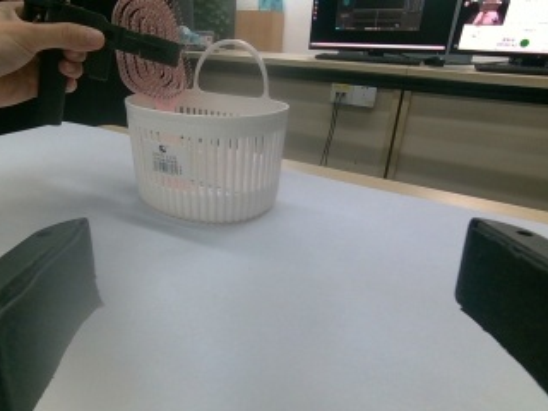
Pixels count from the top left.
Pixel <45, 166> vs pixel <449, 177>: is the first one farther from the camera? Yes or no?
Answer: no
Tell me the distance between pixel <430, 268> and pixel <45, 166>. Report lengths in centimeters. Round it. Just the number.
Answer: 44
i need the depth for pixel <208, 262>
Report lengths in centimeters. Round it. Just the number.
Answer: 28
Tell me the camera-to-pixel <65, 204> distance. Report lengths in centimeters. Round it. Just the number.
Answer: 35
